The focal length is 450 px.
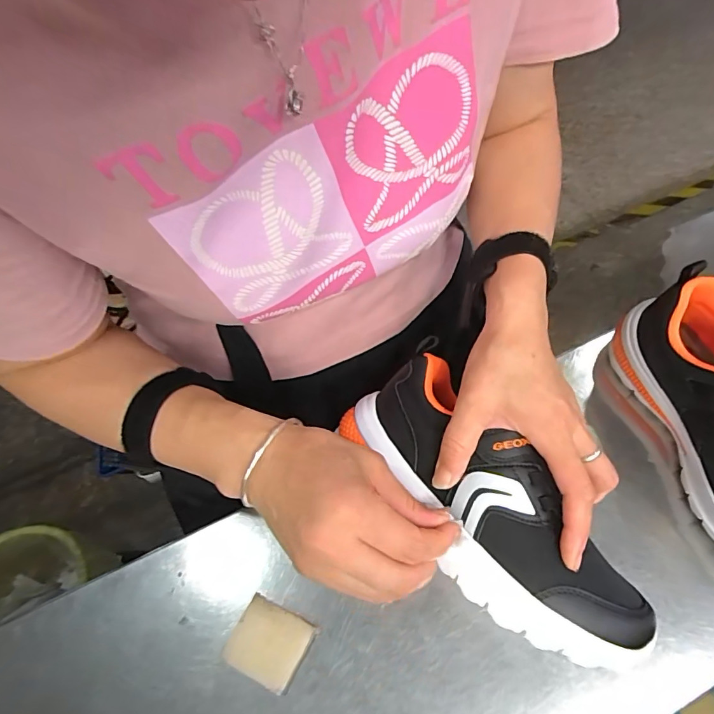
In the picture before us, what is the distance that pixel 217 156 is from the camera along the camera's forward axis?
22.7 centimetres

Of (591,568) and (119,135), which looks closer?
(119,135)

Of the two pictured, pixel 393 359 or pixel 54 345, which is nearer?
pixel 54 345

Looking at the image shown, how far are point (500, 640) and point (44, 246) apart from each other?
374 millimetres

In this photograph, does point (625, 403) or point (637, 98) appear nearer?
point (625, 403)

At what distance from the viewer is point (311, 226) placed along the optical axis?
27.9 cm

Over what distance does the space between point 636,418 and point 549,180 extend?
0.23m

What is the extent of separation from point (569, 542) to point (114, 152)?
1.007ft

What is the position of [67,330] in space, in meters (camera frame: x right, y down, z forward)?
(-0.168, -0.014, 0.287)

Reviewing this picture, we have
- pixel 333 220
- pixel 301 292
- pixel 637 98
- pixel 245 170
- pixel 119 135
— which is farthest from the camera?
pixel 637 98

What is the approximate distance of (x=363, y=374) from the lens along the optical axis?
1.394ft

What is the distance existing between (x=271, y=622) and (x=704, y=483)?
350 mm

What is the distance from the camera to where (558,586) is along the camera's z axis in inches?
9.66

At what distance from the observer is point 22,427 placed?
1458 millimetres

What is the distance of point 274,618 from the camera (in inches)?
13.19

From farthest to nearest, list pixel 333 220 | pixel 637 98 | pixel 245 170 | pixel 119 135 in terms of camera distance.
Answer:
pixel 637 98, pixel 333 220, pixel 245 170, pixel 119 135

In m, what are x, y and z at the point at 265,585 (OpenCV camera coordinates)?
(-0.068, 0.180, 0.351)

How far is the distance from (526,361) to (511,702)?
23.9cm

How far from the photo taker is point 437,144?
0.28 metres

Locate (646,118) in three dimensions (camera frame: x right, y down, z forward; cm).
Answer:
(117.1, -95.1, 171.5)

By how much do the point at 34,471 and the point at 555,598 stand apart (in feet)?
4.98

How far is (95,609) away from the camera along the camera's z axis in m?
0.37

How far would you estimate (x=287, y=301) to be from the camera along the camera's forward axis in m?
0.32
